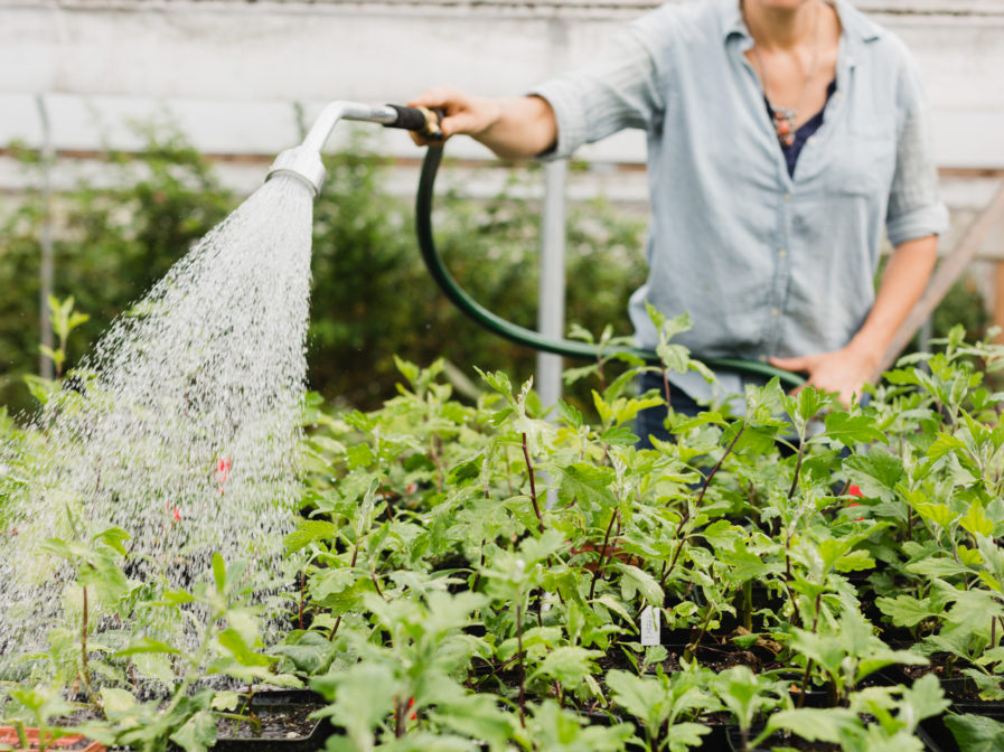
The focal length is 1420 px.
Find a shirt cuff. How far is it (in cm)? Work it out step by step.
Position in the image: (564, 116)
Edge pixels: (557, 78), (569, 156)
Apparent size = √((569 − 557)² + (156 − 78)²) = 79 px
Physical size ≈ 12.0 cm
Distance from the camera = focal length × physical size ÷ apparent size = 1420 × 12.0 ÷ 79 = 215.7 cm
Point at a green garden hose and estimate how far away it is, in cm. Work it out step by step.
Position in the image: (531, 335)
Edge pixels: (418, 235), (803, 383)
Apparent size = √((803 − 418)² + (383 − 235)²) = 412 px
Physical size ≈ 65.2 cm
Distance from the camera = focal length × physical size ÷ apparent size = 1420 × 65.2 ÷ 412 = 224.7 cm
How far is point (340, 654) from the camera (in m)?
1.424
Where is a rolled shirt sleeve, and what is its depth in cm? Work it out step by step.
Position in the image: (915, 168)
Edge pixels: (906, 48), (915, 236)
Apparent size = √((915 − 906)² + (236 − 48)²) = 188 px
Physical size ≈ 30.9 cm
Distance from the camera = focal length × physical size ÷ apparent size = 1420 × 30.9 ÷ 188 = 233.4 cm
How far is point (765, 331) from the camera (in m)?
2.303
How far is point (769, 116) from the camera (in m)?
2.268
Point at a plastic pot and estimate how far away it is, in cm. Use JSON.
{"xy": [269, 741], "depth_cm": 137.1}
